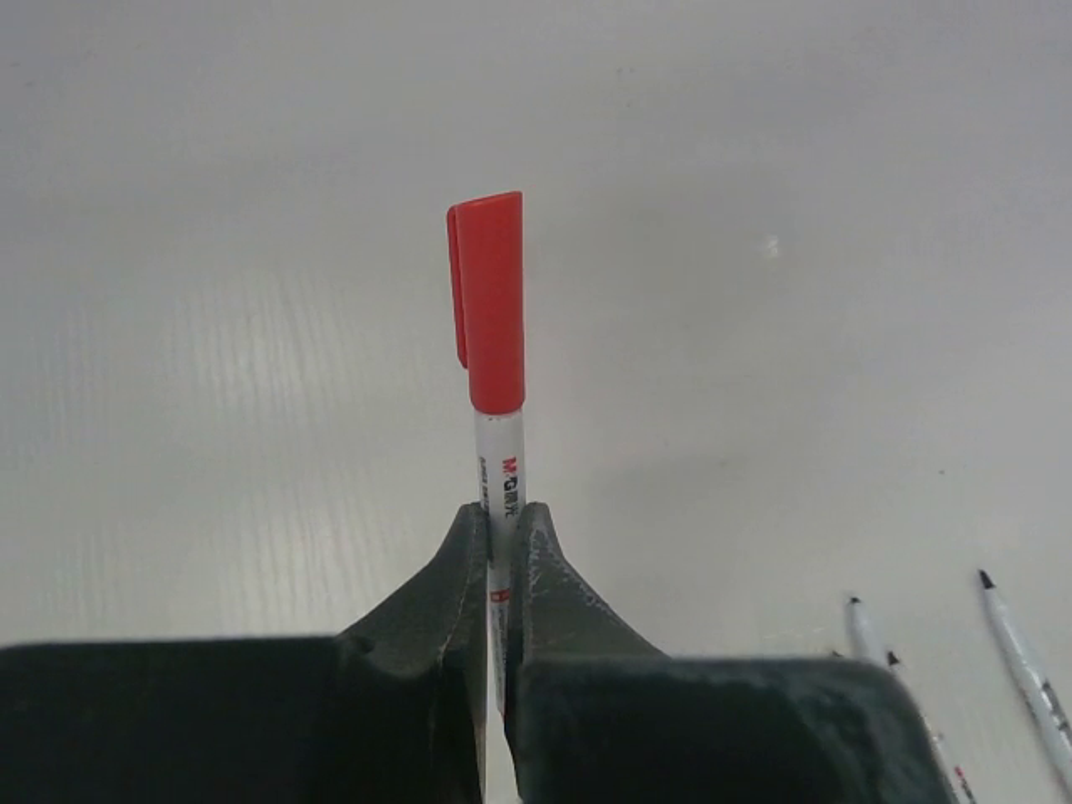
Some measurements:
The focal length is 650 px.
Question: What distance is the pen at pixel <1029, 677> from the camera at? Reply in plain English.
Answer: The depth is 24 centimeters.

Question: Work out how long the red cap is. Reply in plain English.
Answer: I'd guess 4 centimeters.

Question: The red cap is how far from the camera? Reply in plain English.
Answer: Close to 11 centimeters.

